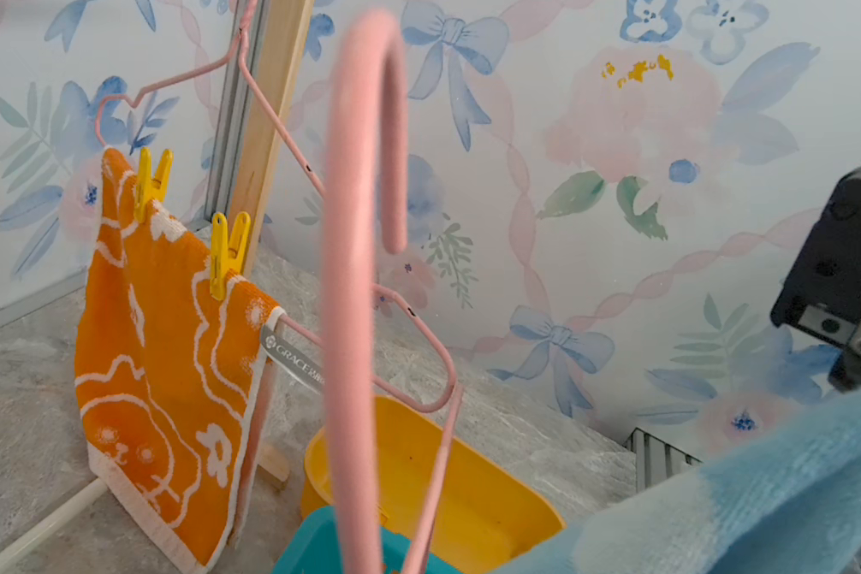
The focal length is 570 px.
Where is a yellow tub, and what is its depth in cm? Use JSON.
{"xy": [495, 518], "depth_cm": 59.3}
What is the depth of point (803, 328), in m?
0.227
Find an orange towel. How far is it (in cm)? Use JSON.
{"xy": [170, 365], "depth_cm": 44.4}
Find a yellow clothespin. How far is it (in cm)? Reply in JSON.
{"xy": [227, 251], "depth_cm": 38.2}
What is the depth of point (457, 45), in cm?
73.5
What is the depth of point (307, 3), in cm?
39.3
